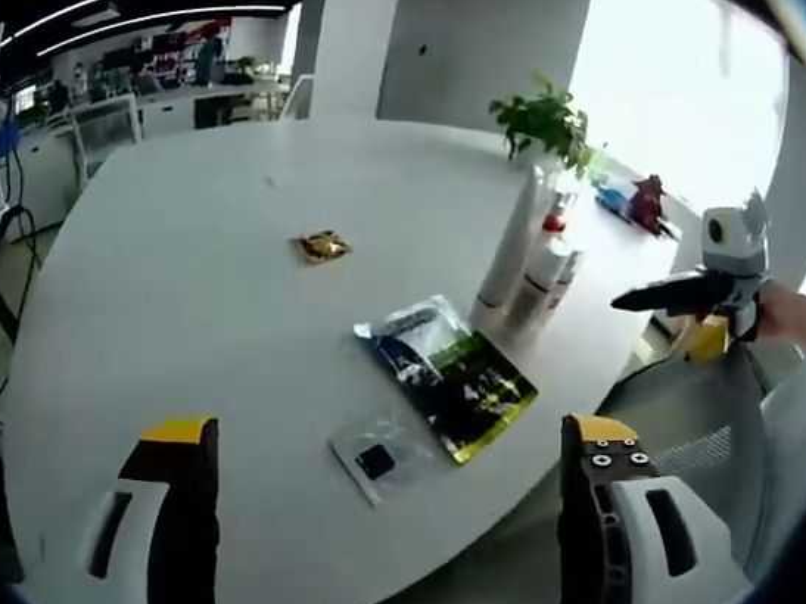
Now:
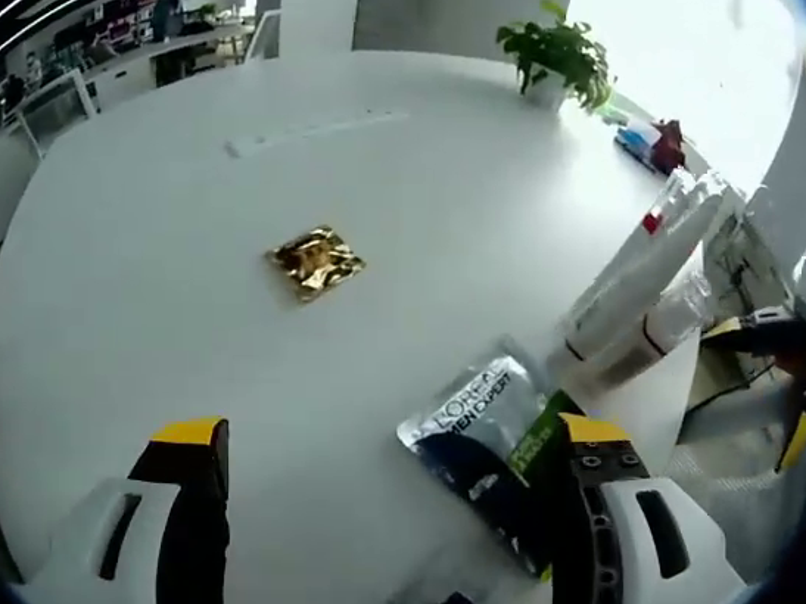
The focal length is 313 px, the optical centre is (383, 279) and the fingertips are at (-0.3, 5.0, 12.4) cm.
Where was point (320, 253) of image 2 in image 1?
[325, 243]
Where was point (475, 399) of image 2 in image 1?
[409, 322]
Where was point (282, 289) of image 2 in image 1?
[297, 258]
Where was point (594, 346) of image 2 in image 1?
[499, 296]
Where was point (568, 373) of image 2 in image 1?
[483, 320]
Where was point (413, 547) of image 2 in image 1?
[353, 403]
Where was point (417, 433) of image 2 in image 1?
[367, 333]
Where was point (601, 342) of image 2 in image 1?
[504, 293]
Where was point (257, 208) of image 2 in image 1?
[285, 216]
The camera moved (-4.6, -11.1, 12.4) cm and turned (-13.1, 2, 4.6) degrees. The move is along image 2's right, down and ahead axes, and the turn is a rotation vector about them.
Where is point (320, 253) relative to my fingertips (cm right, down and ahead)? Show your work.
Same point in image 1: (325, 243)
Lens distortion: small
Corrected for the turn = (325, 243) rotated by (13.1, -2, -4.6) degrees = (304, 172)
Shift in y = 172 - 253 = -81 px
Pixels from centre = 172 - 279 = -107 px
Depth = (focal length · move down - pixels from centre · move ahead) / shift = (313 · (-11.1) - (-107) · 12.4) / (-81) = (-3474.3 - (-1326.8)) / (-81) = -2147.5 / (-81) = 26.5 cm
Right of the camera = (x - centre x) · depth / focal length = (320 - 383) · 26.5 / 313 = -5.3 cm
Down from the camera = (y - centre y) · depth / focal length = (253 - 279) · 26.5 / 313 = -2.2 cm
Offset = (right, down, depth) - fingertips = (-5.3, -2.2, 26.5) - (-0.3, 5.0, 12.4) = (-5.0, -7.2, 14.1) cm
If I closed now, would that point be between the fingertips? no
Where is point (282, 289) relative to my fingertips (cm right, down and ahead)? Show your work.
Same point in image 1: (297, 258)
Lens distortion: small
Corrected for the turn = (297, 258) rotated by (13.1, -2, -4.6) degrees = (277, 191)
Shift in y = 191 - 289 = -98 px
Pixels from centre = 191 - 279 = -88 px
Depth = (focal length · move down - pixels from centre · move ahead) / shift = (313 · (-11.1) - (-88) · 12.4) / (-98) = (-3474.3 - (-1091.2)) / (-98) = -2383.1 / (-98) = 24.3 cm
Right of the camera ≈ -8.2 cm
Down from the camera ≈ 0.8 cm
Offset = (right, down, depth) - fingertips = (-8.2, 0.8, 24.3) - (-0.3, 5.0, 12.4) = (-7.9, -4.2, 11.9) cm
If I closed now, would that point be between the fingertips? no
